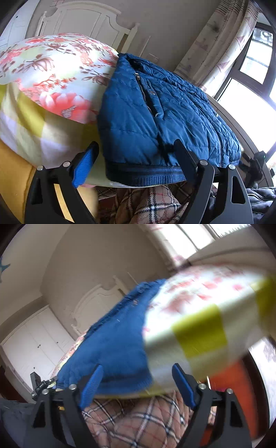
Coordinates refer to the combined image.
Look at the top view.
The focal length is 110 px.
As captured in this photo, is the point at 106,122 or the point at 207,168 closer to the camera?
the point at 207,168

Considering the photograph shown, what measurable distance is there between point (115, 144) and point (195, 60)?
1.248 metres

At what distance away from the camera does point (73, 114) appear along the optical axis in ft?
0.326

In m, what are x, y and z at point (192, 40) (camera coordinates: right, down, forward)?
(0.726, -0.996, 1.058)

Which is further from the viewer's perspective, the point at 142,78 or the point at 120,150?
the point at 142,78

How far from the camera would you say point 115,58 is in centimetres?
44.3

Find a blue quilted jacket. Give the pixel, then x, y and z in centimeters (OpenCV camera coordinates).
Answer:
[155,112], at (2.3, -0.2, 14.7)

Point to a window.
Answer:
(259,69)

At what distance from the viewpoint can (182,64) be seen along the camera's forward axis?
1034mm

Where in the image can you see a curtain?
(224, 43)

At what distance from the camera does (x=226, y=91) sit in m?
0.939

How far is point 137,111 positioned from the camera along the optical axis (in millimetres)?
126

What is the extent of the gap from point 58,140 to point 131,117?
9.4 centimetres

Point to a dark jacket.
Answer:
(259, 195)

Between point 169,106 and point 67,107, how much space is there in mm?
154

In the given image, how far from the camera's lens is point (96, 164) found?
10.5 centimetres

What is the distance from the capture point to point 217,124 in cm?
24.1

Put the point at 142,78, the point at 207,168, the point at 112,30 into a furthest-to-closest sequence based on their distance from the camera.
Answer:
1. the point at 112,30
2. the point at 142,78
3. the point at 207,168

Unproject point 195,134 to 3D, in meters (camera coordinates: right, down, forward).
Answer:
(0.087, 0.032, 0.146)

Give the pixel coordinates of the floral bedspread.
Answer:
(52, 69)

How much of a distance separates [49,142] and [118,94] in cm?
10.8

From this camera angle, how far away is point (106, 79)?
0.200m

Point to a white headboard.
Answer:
[83,22]
